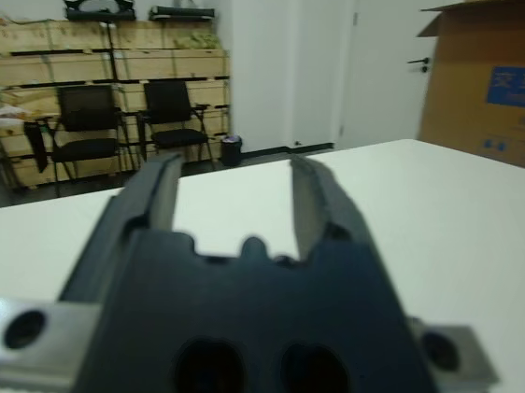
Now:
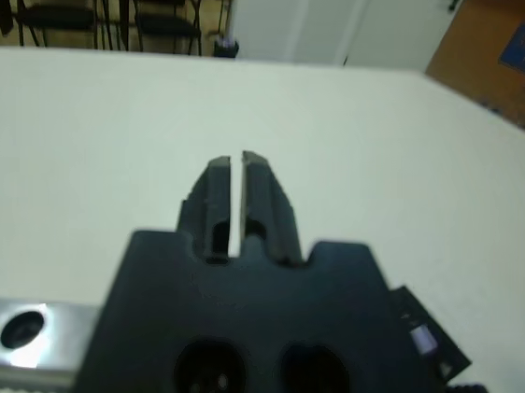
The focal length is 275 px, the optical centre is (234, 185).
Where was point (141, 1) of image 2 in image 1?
[155, 124]
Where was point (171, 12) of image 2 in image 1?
[180, 126]
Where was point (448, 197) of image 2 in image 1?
[479, 259]
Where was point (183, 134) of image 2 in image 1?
[218, 246]
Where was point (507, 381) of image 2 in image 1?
out of view
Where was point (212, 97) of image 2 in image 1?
[234, 205]
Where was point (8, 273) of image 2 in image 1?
out of view
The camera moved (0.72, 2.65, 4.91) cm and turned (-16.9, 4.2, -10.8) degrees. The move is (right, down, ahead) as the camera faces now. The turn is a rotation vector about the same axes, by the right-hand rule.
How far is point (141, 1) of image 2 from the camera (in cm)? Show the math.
Same point in image 1: (155, 124)
Lens distortion: small
Corrected for the turn = (155, 124) rotated by (16.9, -4.2, 10.8) degrees = (144, 9)
Parallax in y = 9 - 1 = 8 px, too small to triangulate
Estimated depth ≈ 233.3 cm
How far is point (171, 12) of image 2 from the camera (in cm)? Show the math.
Same point in image 1: (180, 126)
Lens distortion: small
Corrected for the turn = (180, 126) rotated by (16.9, -4.2, 10.8) degrees = (173, 18)
Parallax in y = 18 - 12 = 6 px, too small to triangulate
Estimated depth ≈ 253.4 cm
